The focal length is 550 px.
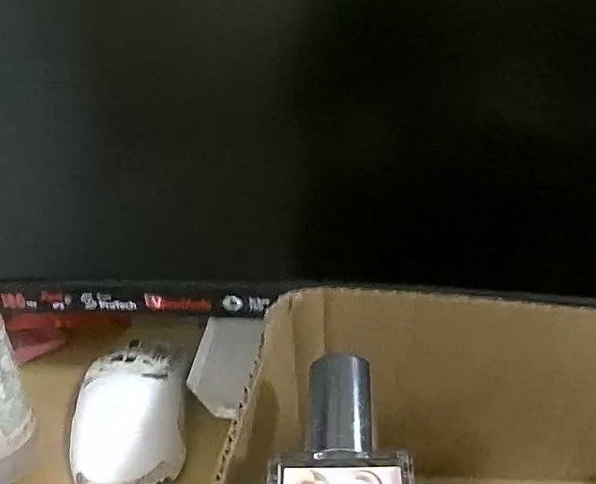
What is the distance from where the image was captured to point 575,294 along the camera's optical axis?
0.198 metres

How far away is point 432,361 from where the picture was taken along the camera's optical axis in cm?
20.3

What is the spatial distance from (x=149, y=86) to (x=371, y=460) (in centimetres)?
14.0

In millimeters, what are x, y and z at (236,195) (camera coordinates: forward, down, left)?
(198, -17, 22)

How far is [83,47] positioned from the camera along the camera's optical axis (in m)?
0.175

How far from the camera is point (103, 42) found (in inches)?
6.85

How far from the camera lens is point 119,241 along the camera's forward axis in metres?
0.214

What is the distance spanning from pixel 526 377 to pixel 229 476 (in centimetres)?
13.0

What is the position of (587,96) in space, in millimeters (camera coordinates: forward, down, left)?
(161, -53, -93)

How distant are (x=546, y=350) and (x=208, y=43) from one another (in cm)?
16.3

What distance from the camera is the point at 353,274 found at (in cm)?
20.8

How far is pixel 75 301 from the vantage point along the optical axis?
23.1 cm

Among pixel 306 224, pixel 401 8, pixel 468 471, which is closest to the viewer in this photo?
pixel 401 8

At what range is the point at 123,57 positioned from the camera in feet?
0.579

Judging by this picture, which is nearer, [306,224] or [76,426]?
[306,224]

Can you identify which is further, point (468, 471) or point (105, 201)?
point (468, 471)

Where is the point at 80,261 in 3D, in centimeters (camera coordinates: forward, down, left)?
(22.1, 0.5, 9.1)

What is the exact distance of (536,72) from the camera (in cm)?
16.1

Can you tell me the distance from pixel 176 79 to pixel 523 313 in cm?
14.6

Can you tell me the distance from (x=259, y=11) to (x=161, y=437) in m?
0.197

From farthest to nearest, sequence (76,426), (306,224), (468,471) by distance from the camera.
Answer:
(76,426)
(468,471)
(306,224)

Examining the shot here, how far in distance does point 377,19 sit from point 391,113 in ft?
0.105

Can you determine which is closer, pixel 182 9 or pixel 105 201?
pixel 182 9
